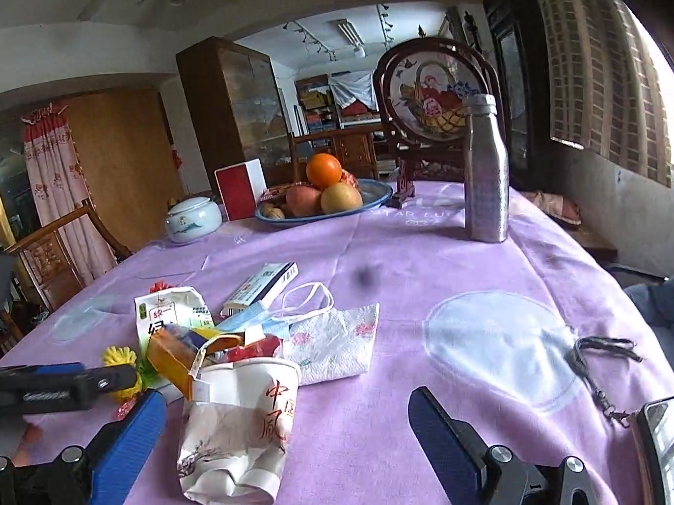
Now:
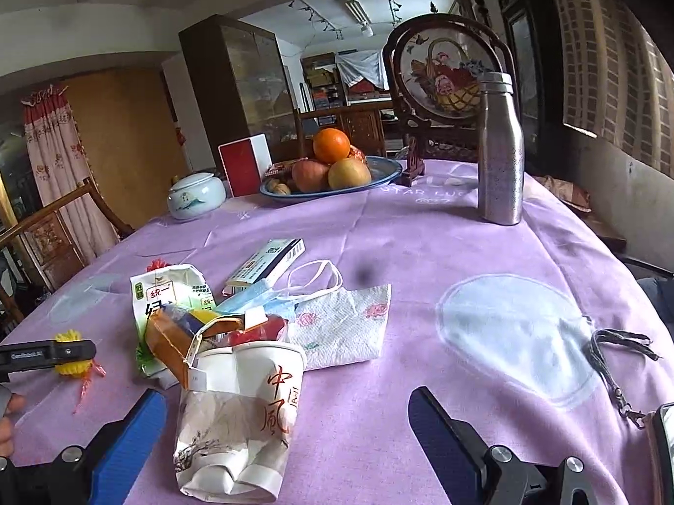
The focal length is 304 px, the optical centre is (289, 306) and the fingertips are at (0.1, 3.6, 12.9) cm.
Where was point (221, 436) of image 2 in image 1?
[223, 444]
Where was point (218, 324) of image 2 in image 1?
[220, 340]
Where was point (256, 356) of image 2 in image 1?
[254, 371]
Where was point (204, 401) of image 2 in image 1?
[206, 412]
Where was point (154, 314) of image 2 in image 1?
[156, 333]
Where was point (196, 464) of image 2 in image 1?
[199, 469]
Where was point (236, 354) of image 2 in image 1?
[236, 369]
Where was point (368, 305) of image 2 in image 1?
[358, 323]
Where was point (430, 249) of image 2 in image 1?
[418, 269]
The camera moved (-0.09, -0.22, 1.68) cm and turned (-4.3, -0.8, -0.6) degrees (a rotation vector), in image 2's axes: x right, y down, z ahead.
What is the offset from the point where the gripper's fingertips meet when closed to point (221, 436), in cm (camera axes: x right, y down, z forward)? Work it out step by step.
Match in image 1: (223, 444)
Lens distortion: too large to triangulate
Estimated depth ≈ 15.1 cm
Right of the camera ≈ -3.7 cm
Down from the camera ≈ 7.0 cm
From the fingertips = (right, down, depth) − fingertips = (-3.7, 7.0, 15.1) − (0.1, 3.6, 12.9) = (-3.8, 3.4, 2.2) cm
Is that point where the fingertips would close? no
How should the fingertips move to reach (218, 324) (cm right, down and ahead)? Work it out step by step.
Match in image 1: (220, 340)
Lens distortion: small
Corrected for the turn = (220, 340) rotated by (4.3, 0.8, 0.6) degrees = (225, 316)
Shift in y = 316 − 324 = -8 px, too small to triangulate
Estimated depth ≈ 17.6 cm
Right of the camera = (x − centre x) × depth / focal length = (218 − 289) × 17.6 / 304 = -4.1 cm
Down from the camera = (y − centre y) × depth / focal length = (324 − 306) × 17.6 / 304 = 1.0 cm
From the fingertips = (right, down, depth) − fingertips = (-4.1, 1.0, 17.6) − (0.1, 3.6, 12.9) = (-4.2, -2.6, 4.7) cm
Is that point where the fingertips would close? no
